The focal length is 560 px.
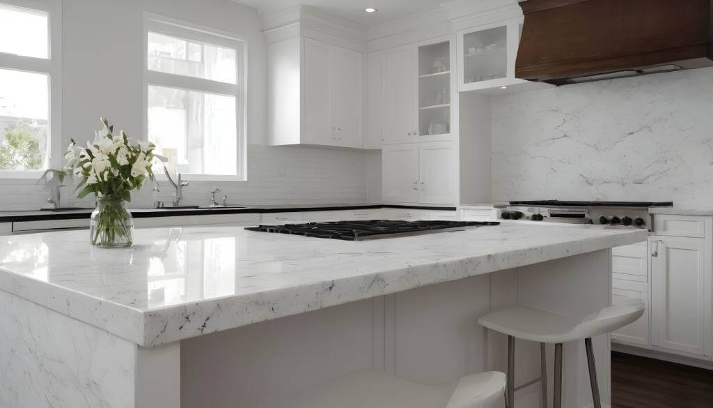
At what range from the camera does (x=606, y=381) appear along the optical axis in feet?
7.51

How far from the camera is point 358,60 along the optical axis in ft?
18.7

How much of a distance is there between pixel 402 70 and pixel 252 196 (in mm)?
1905

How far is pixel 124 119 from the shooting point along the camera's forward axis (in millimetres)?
4363

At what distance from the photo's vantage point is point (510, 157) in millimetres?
5211

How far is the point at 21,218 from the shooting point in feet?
10.2

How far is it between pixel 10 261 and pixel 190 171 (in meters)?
3.65

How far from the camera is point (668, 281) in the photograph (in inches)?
145

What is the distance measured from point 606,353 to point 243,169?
12.1 ft

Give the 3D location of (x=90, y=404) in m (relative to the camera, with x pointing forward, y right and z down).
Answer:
(0.95, -0.45, 0.34)

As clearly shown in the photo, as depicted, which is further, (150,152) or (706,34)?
(706,34)

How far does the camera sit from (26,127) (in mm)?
3941

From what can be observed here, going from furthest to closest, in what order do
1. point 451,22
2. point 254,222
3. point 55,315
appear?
point 451,22 > point 254,222 > point 55,315

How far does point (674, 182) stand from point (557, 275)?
2453 mm

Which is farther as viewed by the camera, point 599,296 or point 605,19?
point 605,19

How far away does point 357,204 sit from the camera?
5.58 meters

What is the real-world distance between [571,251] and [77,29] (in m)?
3.83

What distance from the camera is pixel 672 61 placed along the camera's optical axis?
3592 mm

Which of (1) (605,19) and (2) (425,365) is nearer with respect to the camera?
(2) (425,365)

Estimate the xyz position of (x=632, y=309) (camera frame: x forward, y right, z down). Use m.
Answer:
(1.76, 0.87, 0.33)

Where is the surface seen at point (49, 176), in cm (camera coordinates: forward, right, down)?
(395, -216, -20)

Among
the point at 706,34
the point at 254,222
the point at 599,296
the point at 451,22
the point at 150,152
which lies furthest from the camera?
the point at 451,22

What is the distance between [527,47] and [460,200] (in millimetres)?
1429
